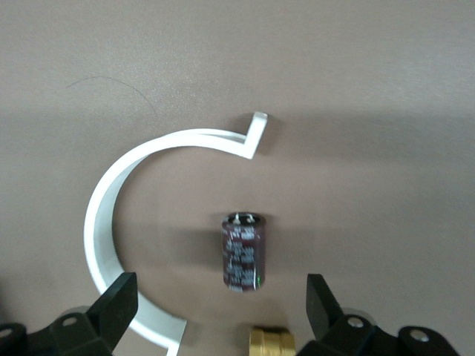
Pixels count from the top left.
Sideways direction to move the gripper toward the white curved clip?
left
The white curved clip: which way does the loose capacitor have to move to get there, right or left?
left
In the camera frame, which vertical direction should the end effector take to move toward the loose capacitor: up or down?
up
